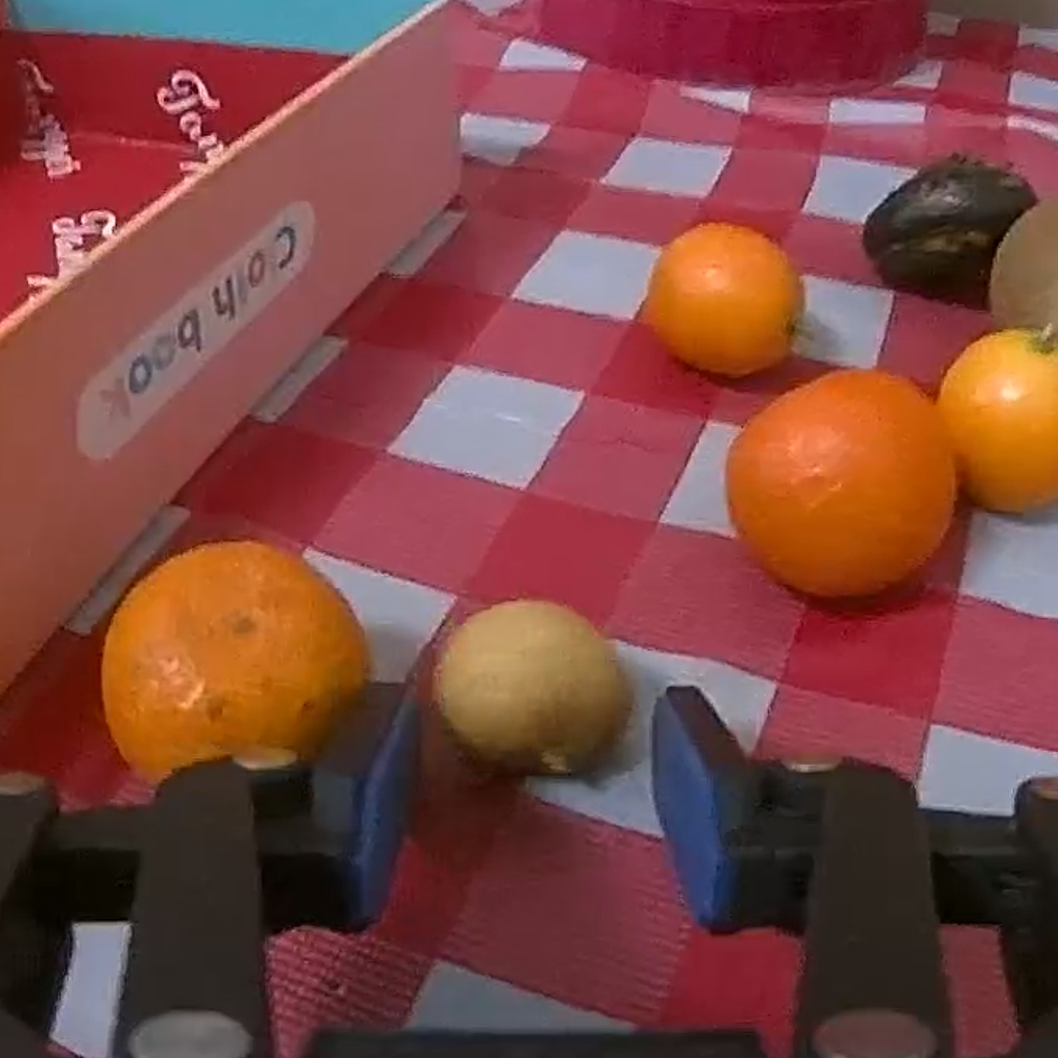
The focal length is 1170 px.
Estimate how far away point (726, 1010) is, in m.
0.137
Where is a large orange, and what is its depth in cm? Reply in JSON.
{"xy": [233, 656], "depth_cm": 14.6}
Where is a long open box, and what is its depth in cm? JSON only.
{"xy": [189, 311], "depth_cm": 20.6}
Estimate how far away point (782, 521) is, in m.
0.180
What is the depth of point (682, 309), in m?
0.236
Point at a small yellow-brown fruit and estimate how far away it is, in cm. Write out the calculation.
Position in the image: (534, 684)
Opposite edges: (532, 600), (532, 776)
Apparent size = 776 − 600 = 176 px
Physical size ≈ 2.5 cm
Distance from the camera = focal length × physical size ÷ apparent size = 1170 × 2.5 ÷ 176 = 16.6 cm
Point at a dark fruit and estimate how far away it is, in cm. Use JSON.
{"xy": [949, 225], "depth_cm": 25.3}
